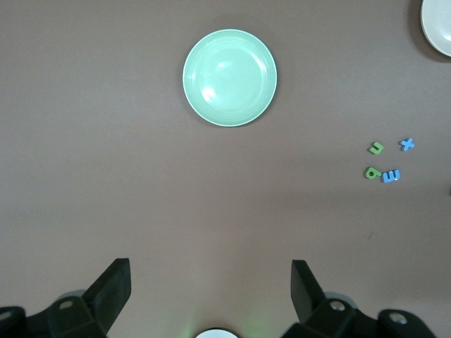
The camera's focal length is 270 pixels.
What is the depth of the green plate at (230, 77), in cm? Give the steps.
Physical size ≈ 20.0 cm
Edges: (230, 29), (230, 126)
Size in pixels = 126 - 29 = 97 px
Distance = focal length * physical size / size in pixels = 270 * 20.0 / 97 = 55.7 cm
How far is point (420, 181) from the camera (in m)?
0.63
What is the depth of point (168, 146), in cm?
63.0
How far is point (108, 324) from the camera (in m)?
0.12
